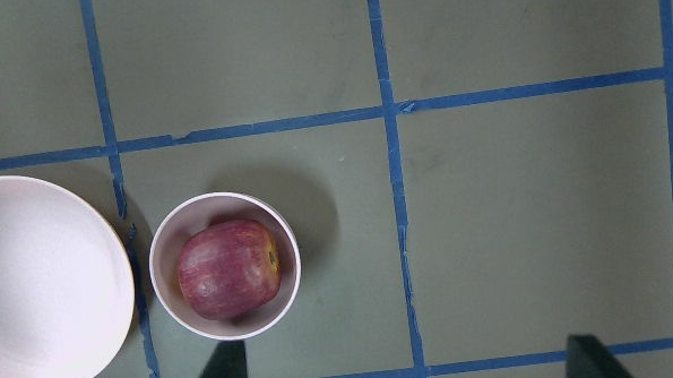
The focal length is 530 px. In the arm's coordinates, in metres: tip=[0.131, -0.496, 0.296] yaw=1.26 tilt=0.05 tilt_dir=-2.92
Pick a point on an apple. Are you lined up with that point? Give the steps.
Apple: pixel (229, 271)
Going straight down, the gripper lands at: (390, 208)
Error right in the image ≈ -0.122 m
Error up in the image ≈ -0.035 m
Image right, in the arm's axes = (cos(yaw), sin(yaw)) = (cos(1.26), sin(1.26)) = (0.306, 0.952)
Image up, in the arm's axes = (-sin(yaw), cos(yaw)) = (-0.952, 0.306)
Move = error right × image right + error up × image up = -0.122 × (0.306, 0.952) + (-0.035) × (-0.952, 0.306) = (-0.004, -0.127) m
Goal = tip + move = (0.131, -0.496) + (-0.004, -0.127) = (0.127, -0.623) m
Length of the move = √((-0.004)² + (-0.127)²) = 0.127 m
Lined up (within 0.02 m)? 0.127 ≥ 0.02, so no
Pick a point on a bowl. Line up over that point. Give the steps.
Bowl: pixel (169, 234)
Going straight down, the gripper lands at: (390, 208)
Error right in the image ≈ -0.177 m
Error up in the image ≈ -0.012 m
Image right, in the arm's axes = (cos(yaw), sin(yaw)) = (cos(1.26), sin(1.26)) = (0.306, 0.952)
Image up, in the arm's axes = (-sin(yaw), cos(yaw)) = (-0.952, 0.306)
Move = error right × image right + error up × image up = -0.177 × (0.306, 0.952) + (-0.012) × (-0.952, 0.306) = (-0.043, -0.172) m
Goal = tip + move = (0.131, -0.496) + (-0.043, -0.172) = (0.088, -0.668) m
Length of the move = √((-0.043)² + (-0.172)²) = 0.177 m
Lined up before moving (within 0.02 m)? 0.177 ≥ 0.02, so no
